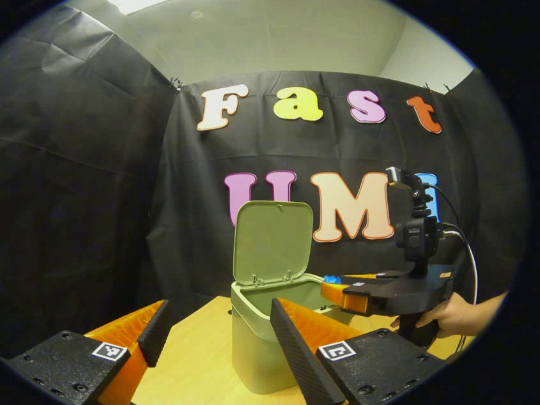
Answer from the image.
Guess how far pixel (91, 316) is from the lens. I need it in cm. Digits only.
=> 36.5
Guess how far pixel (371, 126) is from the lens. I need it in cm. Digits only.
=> 80.8
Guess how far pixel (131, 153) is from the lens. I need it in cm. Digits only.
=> 63.0
